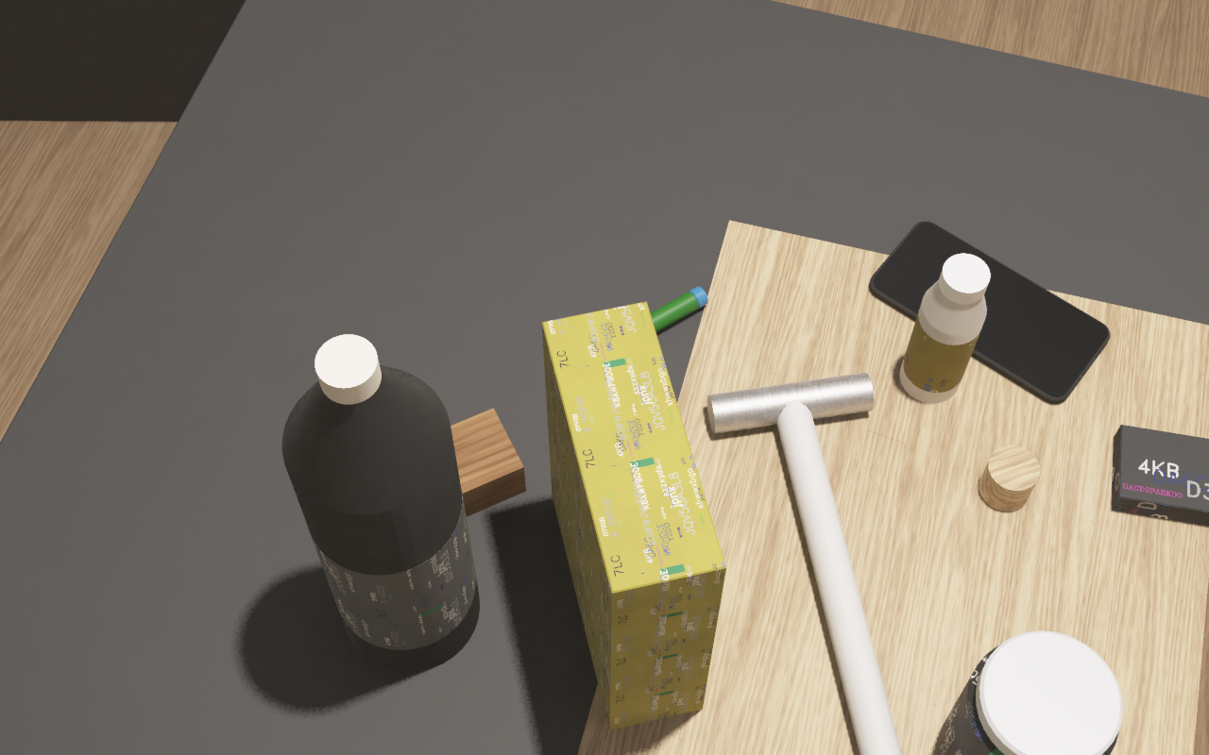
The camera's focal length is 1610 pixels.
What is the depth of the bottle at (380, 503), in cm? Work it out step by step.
Physical span: about 8.5 cm
Endpoints: (309, 530), (458, 475)
Apparent span = sqrt((458 - 309)^2 + (530 - 475)^2) = 159 px
Depth = focal length * physical span / apparent span = 1610 * 8.5 / 159 = 86.1 cm
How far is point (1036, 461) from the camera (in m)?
1.057
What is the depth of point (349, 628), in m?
0.992
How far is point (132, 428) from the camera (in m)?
1.105
